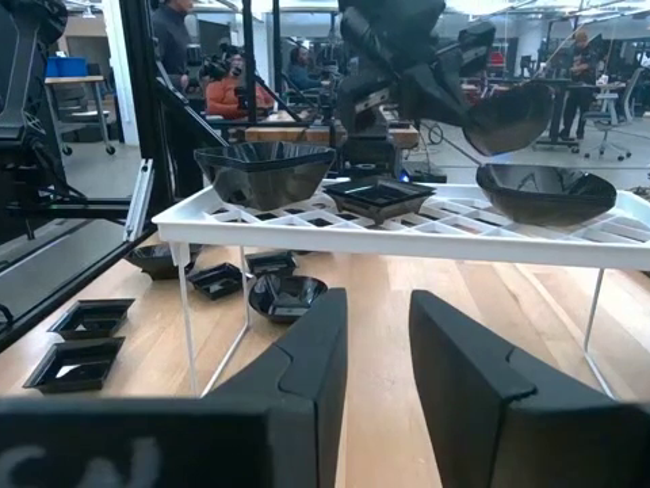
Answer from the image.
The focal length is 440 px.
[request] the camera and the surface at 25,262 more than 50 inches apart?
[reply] yes
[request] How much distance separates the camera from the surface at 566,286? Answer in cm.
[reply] 52 centimetres
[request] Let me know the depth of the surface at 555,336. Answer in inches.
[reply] 17 inches
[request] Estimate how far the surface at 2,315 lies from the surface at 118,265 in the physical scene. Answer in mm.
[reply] 159 millimetres
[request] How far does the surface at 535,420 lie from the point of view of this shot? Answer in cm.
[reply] 5 centimetres
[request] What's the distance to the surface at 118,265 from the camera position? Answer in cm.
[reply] 60 centimetres
